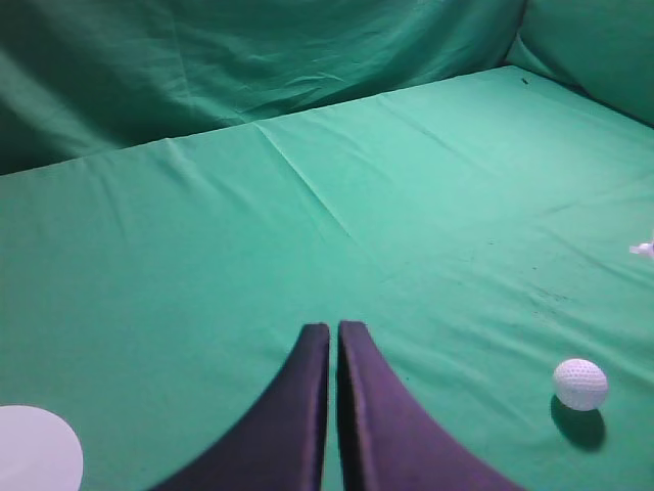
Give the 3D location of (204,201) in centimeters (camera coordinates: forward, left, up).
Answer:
(60.9, 14.8, 3.2)

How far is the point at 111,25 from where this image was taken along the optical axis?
61.8cm

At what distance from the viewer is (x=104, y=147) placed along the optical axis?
0.698 m

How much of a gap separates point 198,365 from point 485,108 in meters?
0.626

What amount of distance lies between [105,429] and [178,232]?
0.229 metres

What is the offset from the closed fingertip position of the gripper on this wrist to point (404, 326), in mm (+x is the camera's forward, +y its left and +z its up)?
(352, -70, -61)

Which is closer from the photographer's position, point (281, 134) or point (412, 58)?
point (281, 134)

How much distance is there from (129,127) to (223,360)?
419mm

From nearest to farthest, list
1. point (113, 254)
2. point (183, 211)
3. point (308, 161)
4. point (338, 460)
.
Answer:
point (338, 460) → point (113, 254) → point (183, 211) → point (308, 161)

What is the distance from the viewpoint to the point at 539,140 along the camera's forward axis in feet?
2.468

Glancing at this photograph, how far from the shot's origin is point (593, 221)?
60.8cm

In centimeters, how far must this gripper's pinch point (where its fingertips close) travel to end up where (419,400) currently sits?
32.3

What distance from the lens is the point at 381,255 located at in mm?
548

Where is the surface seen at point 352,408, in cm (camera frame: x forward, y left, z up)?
(8.3, -0.4, -3.0)

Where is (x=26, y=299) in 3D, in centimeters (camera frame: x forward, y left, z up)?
(48.1, 28.5, -6.8)

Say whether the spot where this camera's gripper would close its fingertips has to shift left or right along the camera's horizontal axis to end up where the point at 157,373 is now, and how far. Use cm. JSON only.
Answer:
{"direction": "left", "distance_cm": 14.5}

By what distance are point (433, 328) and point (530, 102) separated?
0.544m

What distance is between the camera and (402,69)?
0.888m

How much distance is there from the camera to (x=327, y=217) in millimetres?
595

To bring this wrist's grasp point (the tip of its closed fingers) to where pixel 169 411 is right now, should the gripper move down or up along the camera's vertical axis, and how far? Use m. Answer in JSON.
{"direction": "down", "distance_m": 0.113}

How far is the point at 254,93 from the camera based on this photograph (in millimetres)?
782

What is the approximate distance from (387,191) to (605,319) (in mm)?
278

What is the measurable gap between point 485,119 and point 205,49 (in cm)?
43.7

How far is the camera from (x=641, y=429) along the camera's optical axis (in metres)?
0.404

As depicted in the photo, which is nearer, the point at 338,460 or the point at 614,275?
the point at 338,460

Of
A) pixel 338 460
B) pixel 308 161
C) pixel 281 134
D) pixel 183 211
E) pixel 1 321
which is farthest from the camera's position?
pixel 281 134

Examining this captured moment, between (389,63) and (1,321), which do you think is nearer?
(1,321)
